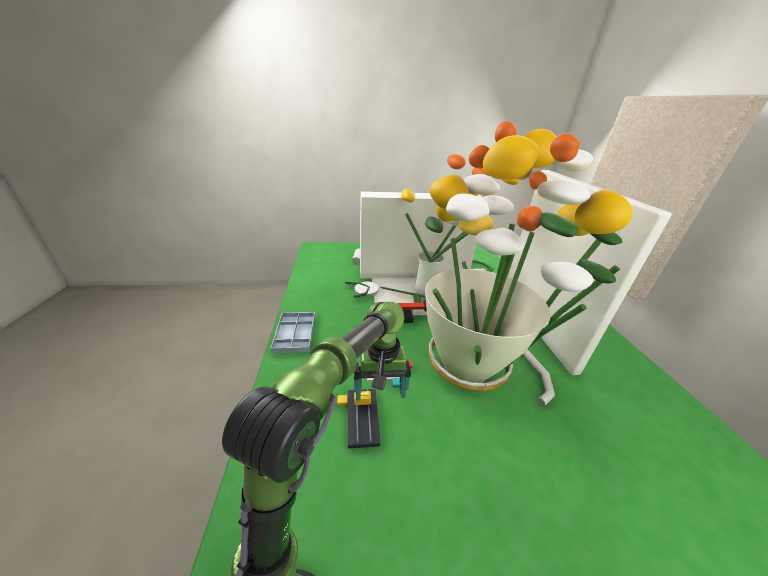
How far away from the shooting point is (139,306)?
2.505 metres

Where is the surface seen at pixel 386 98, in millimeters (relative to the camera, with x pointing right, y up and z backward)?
(18, 1393, -2187)

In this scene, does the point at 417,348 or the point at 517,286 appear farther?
the point at 417,348

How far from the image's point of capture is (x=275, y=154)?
231.0 centimetres

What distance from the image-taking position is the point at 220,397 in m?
1.794

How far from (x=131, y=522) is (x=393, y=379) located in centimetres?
131.4

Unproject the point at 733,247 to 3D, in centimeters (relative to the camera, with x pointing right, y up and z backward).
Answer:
(163.7, 19.0, -139.3)

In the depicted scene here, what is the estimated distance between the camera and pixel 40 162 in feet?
7.170

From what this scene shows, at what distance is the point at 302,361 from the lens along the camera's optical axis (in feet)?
3.562

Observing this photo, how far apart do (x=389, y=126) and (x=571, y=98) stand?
143.1cm

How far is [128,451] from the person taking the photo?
1.501 m

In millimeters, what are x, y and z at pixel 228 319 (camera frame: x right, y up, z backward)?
(-1264, -256, -2418)

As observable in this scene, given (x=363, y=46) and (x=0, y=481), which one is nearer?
(x=0, y=481)

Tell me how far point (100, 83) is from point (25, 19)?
0.417 metres

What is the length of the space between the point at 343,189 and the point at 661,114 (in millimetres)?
1985

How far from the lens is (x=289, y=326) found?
1242mm

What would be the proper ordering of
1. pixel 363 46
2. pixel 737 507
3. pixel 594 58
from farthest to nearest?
pixel 594 58, pixel 363 46, pixel 737 507

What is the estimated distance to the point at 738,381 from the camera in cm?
138.0

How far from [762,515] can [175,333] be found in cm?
293.8

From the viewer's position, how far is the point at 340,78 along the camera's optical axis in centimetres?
209.6

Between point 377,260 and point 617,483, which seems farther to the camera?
point 377,260

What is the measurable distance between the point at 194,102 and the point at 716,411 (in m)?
3.583

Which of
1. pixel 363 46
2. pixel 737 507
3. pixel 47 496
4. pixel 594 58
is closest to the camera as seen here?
pixel 737 507
